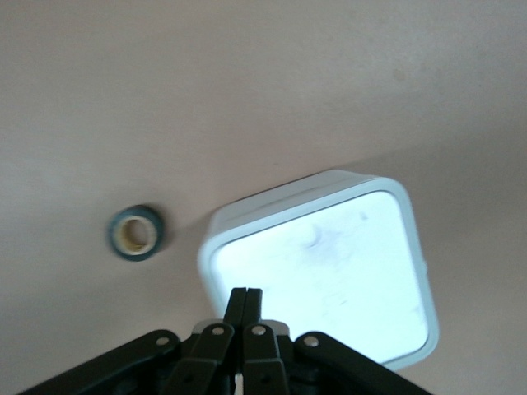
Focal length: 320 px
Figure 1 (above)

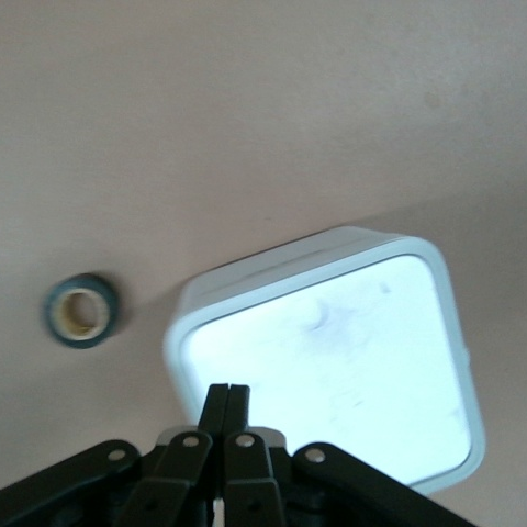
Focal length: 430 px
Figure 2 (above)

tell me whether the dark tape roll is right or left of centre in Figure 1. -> left
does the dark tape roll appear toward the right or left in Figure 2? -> left
